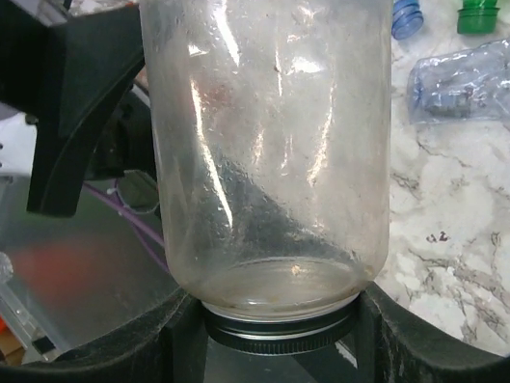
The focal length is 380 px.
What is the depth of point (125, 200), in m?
0.545
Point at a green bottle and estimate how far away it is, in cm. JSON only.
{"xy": [479, 12], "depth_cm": 30.0}
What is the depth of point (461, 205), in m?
0.358
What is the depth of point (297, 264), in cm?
10.9
